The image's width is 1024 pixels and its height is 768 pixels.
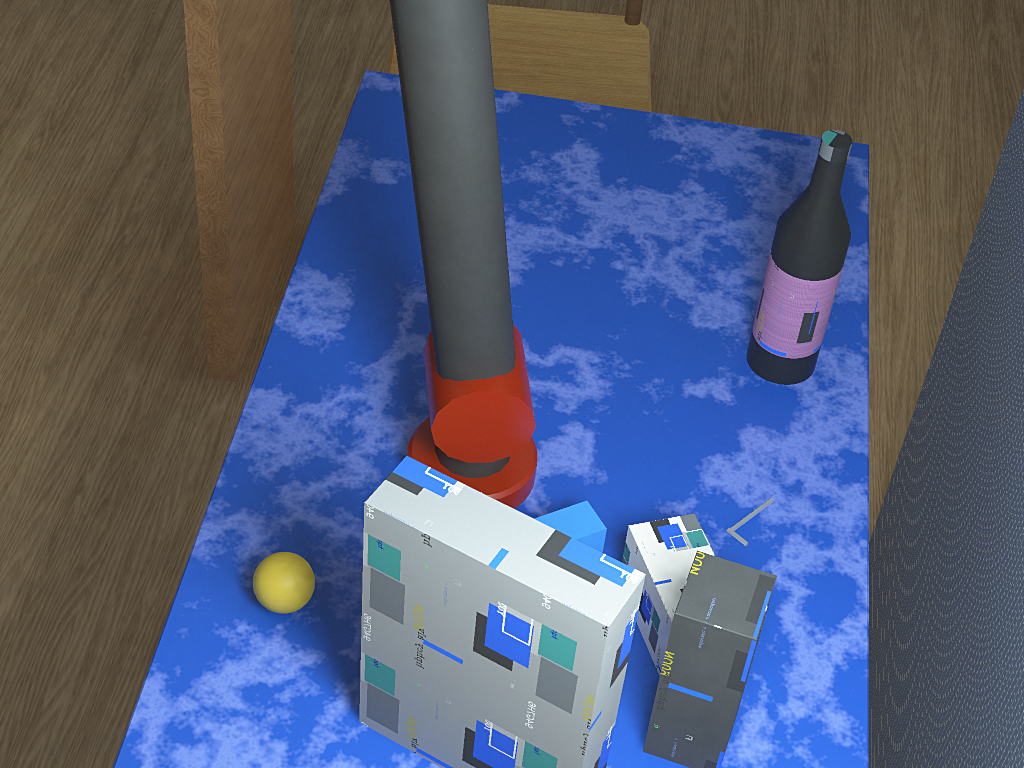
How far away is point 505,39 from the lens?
2.981 metres

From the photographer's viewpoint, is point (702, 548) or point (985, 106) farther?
point (985, 106)

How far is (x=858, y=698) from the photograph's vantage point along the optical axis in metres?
1.602

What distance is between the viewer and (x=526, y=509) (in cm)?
173.4

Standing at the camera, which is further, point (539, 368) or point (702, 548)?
point (539, 368)

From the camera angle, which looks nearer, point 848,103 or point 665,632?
point 665,632

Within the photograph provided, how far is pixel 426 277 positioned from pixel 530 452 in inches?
10.37

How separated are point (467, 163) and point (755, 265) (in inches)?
26.40

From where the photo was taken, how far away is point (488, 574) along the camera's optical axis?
1308 millimetres

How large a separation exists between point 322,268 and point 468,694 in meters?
0.687

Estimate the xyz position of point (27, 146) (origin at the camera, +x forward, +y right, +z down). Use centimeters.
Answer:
(341.0, -94.5, -46.3)

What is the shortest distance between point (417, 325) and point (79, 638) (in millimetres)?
981

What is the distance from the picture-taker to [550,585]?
4.236 feet

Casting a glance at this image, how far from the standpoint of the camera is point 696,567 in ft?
4.716

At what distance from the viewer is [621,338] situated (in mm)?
1920

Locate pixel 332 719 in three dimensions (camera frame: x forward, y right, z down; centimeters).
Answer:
(154.4, -15.8, 29.6)

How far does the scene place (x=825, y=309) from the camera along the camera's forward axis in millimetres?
1822
